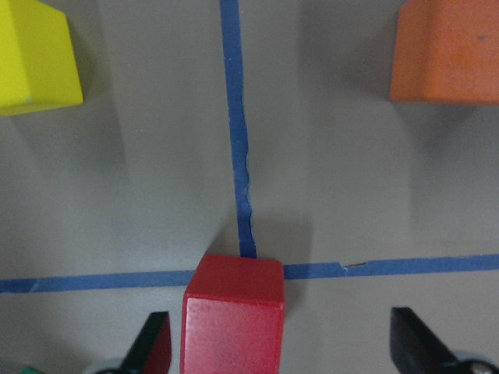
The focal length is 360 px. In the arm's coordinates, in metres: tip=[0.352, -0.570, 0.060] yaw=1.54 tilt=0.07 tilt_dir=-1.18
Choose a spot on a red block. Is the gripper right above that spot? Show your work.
Red block: pixel (232, 315)
Spot straight below the gripper: (277, 304)
Gap right in the image ≈ -0.022 m
Gap up in the image ≈ -0.006 m
Image right, in the arm's axes = (cos(yaw), sin(yaw)) = (cos(1.54), sin(1.54)) = (0.031, 1.000)
Image up, in the arm's axes = (-sin(yaw), cos(yaw)) = (-1.000, 0.031)
Move = gap right × image right + gap up × image up = -0.022 × (0.031, 1.000) + (-0.006) × (-1.000, 0.031) = (0.005, -0.022) m
Target = tip + move = (0.352, -0.570) + (0.005, -0.022) = (0.357, -0.592) m
Length of the move = √(0.005² + (-0.022)²) = 0.023 m
Lined up (within 0.02 m)? 0.023 ≥ 0.02, so no
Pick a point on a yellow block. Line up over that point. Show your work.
Yellow block: pixel (39, 73)
Spot straight below the gripper: (277, 304)
Gap right in the image ≈ -0.110 m
Gap up in the image ≈ 0.113 m
Image right, in the arm's axes = (cos(yaw), sin(yaw)) = (cos(1.54), sin(1.54)) = (0.031, 1.000)
Image up, in the arm's axes = (-sin(yaw), cos(yaw)) = (-1.000, 0.031)
Move = gap right × image right + gap up × image up = -0.110 × (0.031, 1.000) + 0.113 × (-1.000, 0.031) = (-0.116, -0.106) m
Target = tip + move = (0.352, -0.570) + (-0.116, -0.106) = (0.236, -0.676) m
Length of the move = √((-0.116)² + (-0.106)²) = 0.157 m
Lined up before moving (within 0.02 m)? 0.157 ≥ 0.02, so no
